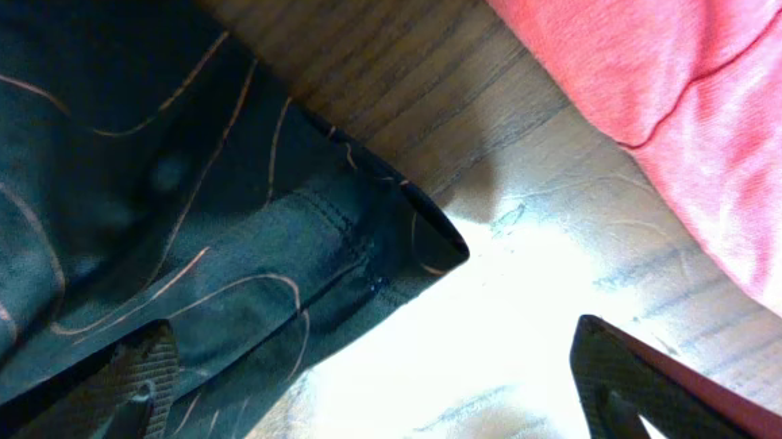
- Is the red cloth near <663, 33> on the gripper's right or left side?
Options: left | right
- right
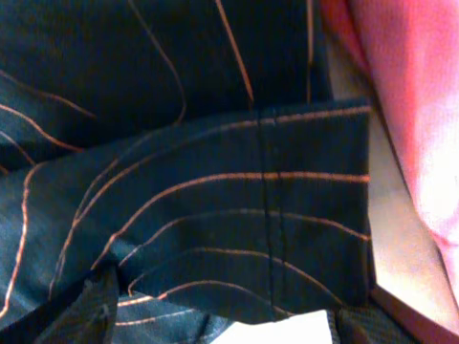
- Is the red cloth near <437, 49> on the gripper's right or left side?
Options: left | right
- right
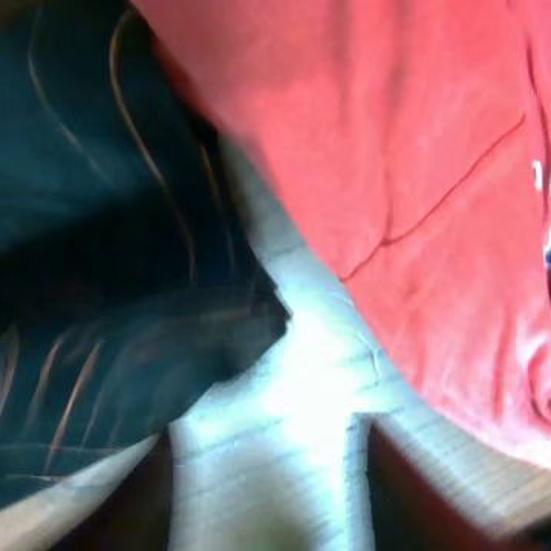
- Is the red cloth near <395, 104> on the gripper's right or left side?
Options: left | right
- right
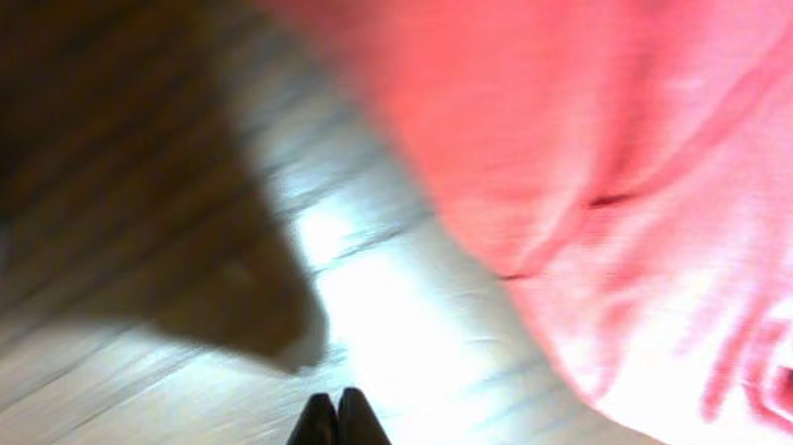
- Is the red cloth near <597, 105> on the gripper's right or left side?
Options: left | right
- right
